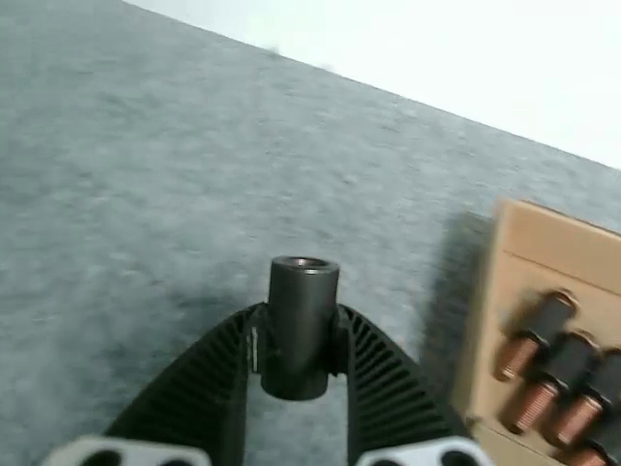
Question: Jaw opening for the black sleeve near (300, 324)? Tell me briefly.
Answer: Close to 1.8 centimetres.

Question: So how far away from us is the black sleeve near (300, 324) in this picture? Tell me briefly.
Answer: That's 11.8 centimetres.

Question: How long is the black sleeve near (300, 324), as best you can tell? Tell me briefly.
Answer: Somewhere around 4.0 centimetres.

